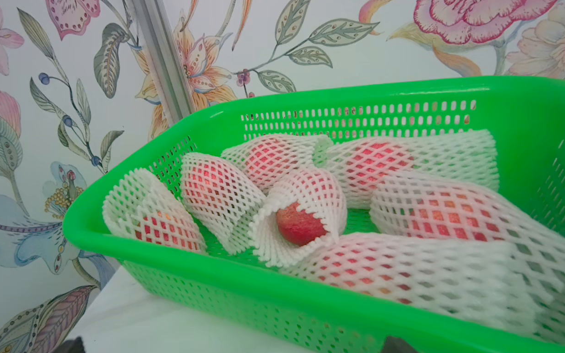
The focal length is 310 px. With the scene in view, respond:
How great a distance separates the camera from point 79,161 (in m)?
0.339

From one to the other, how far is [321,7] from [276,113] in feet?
0.558

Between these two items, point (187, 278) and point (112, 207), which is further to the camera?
point (112, 207)

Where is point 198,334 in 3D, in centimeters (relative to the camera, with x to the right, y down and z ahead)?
(-6.8, 11.8, 23.6)

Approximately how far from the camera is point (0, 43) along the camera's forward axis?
25.7 centimetres

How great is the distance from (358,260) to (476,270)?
0.054m

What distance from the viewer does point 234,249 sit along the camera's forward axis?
27.5 centimetres

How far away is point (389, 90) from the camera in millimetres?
327

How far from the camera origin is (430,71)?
0.462 m

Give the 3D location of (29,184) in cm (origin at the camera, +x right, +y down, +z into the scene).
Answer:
(-25.9, 0.7, 28.0)

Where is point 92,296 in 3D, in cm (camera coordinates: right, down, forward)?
(-23.5, 13.9, 34.6)

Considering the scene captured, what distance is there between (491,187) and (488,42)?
243 millimetres

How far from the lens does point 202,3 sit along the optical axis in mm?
459

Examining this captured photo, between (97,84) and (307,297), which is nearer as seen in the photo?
(307,297)

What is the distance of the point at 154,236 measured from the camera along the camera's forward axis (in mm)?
236

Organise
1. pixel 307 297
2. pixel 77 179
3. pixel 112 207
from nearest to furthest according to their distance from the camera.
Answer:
pixel 307 297, pixel 112 207, pixel 77 179

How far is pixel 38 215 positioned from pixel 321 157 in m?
0.300

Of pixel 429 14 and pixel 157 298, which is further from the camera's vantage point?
pixel 429 14

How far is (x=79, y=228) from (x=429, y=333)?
0.230 metres

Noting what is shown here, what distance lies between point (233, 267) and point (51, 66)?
0.319 metres

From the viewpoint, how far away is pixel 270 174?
1.056 feet

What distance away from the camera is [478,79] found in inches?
11.92

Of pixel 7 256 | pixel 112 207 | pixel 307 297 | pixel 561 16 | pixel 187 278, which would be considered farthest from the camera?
pixel 561 16
